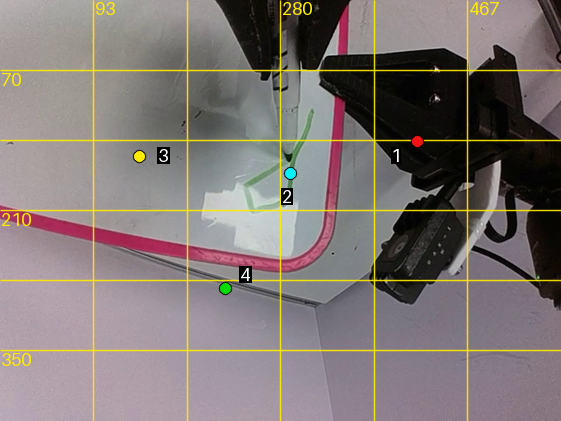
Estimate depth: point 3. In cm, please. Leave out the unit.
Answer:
11.9
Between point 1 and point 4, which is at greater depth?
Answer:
point 4
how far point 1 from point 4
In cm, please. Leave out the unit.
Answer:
56.3
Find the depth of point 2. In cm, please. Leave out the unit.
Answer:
14.0
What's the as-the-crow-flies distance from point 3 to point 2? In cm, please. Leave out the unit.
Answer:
6.9
